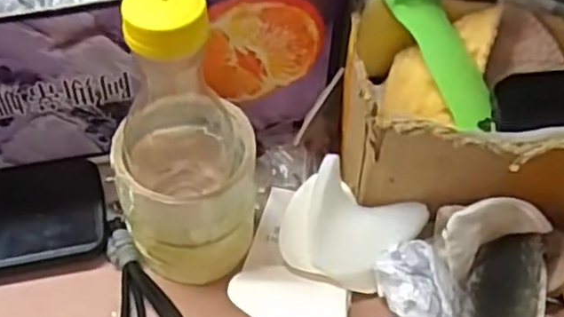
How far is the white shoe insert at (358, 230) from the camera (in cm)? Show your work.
Endpoints: (308, 178), (414, 238)
Actual size ≈ 7.7 cm
Size in the image = √((414 - 308)² + (238 - 178)²) = 122 px
Focal length ≈ 700 px
Depth = focal length · actual size / size in the image = 700 · 7.7 / 122 = 44.2 cm
